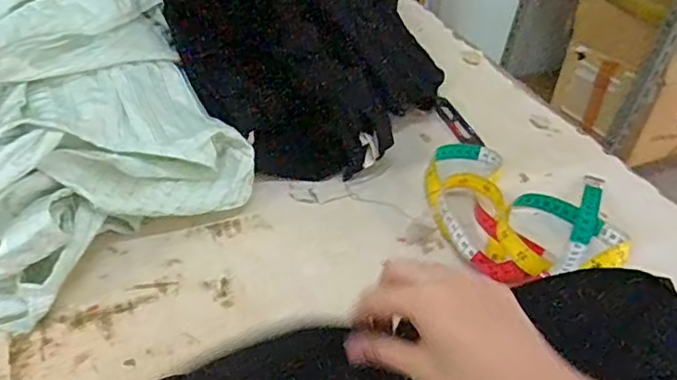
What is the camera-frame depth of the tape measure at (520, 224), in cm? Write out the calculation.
Opposite edges: (424, 192), (631, 248)
Actual span across the line of sight ≈ 20.5 cm
Apparent span = sqrt((631 - 424)^2 + (248 - 192)^2) = 214 px
Focal length ≈ 580 px
Distance from the camera = focal length * actual span / apparent span = 580 * 20.5 / 214 = 55.6 cm
